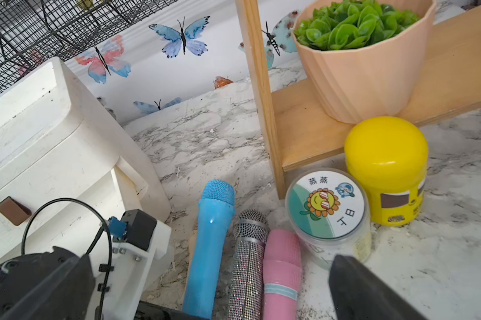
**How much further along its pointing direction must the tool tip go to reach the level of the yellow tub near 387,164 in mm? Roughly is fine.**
152 millimeters.

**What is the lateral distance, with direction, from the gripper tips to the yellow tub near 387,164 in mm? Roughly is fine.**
179 millimeters right.

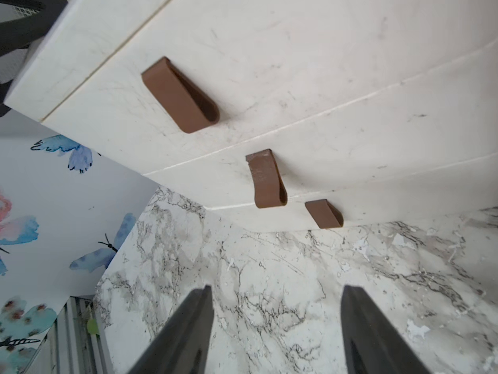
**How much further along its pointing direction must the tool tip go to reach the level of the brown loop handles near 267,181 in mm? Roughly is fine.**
81 millimeters.

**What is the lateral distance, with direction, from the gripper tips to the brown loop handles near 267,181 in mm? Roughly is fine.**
2 millimeters left.

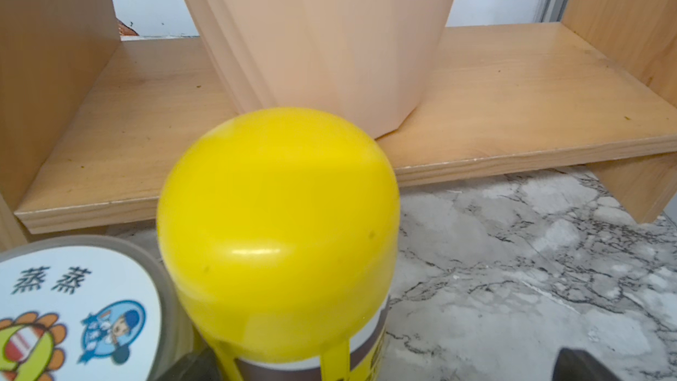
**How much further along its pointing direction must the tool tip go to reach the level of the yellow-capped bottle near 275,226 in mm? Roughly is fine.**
13 millimeters.

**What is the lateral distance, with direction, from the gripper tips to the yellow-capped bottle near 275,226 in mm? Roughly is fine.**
26 millimeters left.

